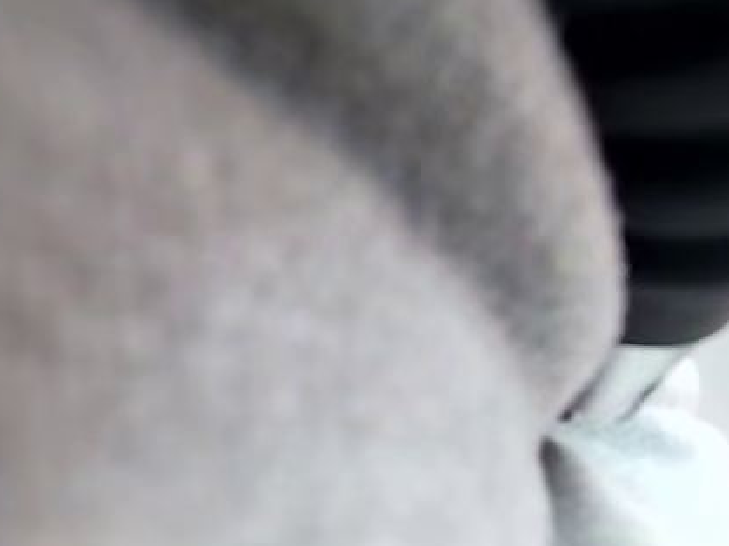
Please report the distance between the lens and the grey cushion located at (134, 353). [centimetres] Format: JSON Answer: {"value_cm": 4.2}
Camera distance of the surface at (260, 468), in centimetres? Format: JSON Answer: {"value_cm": 6.3}
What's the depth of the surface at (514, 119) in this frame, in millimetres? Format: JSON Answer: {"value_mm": 78}
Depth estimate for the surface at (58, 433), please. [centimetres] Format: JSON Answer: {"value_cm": 3.7}
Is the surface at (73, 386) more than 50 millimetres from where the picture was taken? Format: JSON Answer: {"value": false}
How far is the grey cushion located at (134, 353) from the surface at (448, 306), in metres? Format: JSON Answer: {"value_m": 0.051}
